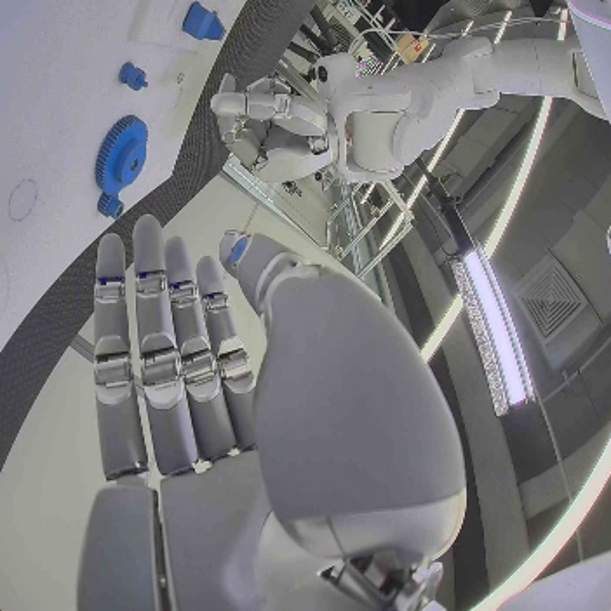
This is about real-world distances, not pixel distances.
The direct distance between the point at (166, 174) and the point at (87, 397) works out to 90 cm.
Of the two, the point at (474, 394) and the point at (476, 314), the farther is the point at (474, 394).
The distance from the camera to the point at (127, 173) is 16 cm.
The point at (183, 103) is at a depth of 22 cm.
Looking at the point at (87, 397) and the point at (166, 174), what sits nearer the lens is the point at (166, 174).
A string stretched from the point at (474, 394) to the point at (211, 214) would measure 236 cm.
